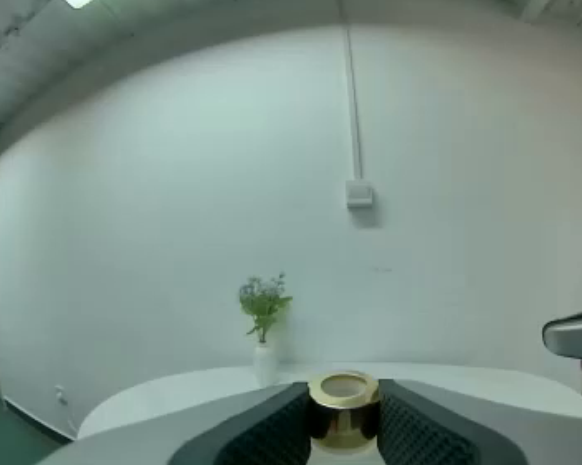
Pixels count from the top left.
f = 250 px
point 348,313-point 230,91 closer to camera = point 348,313
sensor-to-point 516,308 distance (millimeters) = 634
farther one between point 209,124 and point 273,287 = point 209,124
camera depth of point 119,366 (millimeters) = 969
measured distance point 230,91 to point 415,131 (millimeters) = 779
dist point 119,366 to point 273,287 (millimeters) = 914
